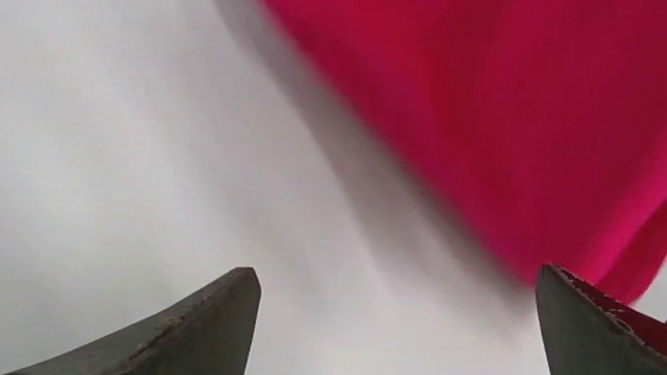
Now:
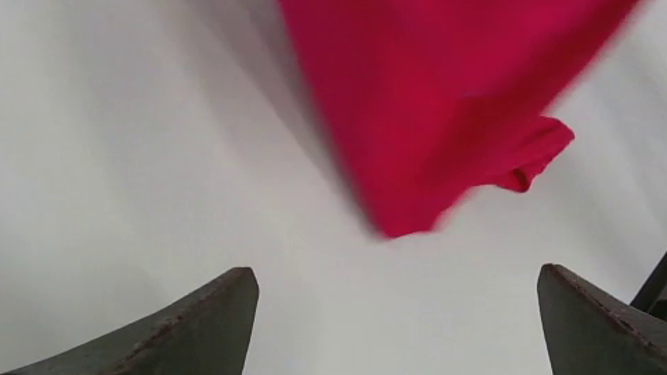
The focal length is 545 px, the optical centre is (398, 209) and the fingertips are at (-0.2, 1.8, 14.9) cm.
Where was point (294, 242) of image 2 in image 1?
[314, 252]
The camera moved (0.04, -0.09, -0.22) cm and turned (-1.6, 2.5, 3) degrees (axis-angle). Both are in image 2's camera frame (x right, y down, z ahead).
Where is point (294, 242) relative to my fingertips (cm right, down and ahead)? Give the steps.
Match in image 1: (314, 252)
Lens distortion: small
Corrected for the turn = (314, 252) rotated by (1.6, -2.5, -3) degrees = (292, 242)
Shift in x = 292 - 294 = -2 px, too small to triangulate
Depth by eye ~ 26.0 cm
Right of the camera = (x - centre x) * depth / focal length = (294 - 398) * 26.0 / 545 = -5.0 cm
Down from the camera = (y - centre y) * depth / focal length = (242 - 209) * 26.0 / 545 = 1.6 cm
Offset = (right, down, depth) - fingertips = (-5.0, 1.6, 26.0) - (-0.2, 1.8, 14.9) = (-4.8, -0.2, 11.1) cm
Between the fingers? no
